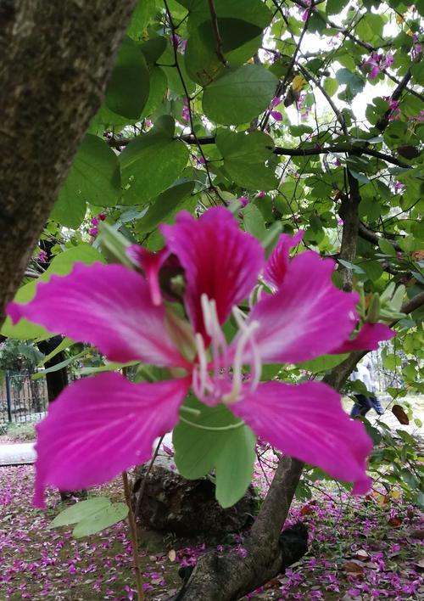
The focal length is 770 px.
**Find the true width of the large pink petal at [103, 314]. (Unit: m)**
Roughly 0.028 m.

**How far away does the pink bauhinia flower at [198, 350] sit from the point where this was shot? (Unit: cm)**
That's 27.0 cm.

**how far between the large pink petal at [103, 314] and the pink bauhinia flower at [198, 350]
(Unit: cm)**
~3.5 cm

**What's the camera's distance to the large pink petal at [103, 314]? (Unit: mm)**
About 266 mm from the camera.

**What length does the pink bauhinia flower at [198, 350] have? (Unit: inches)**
It's 5.1 in long.

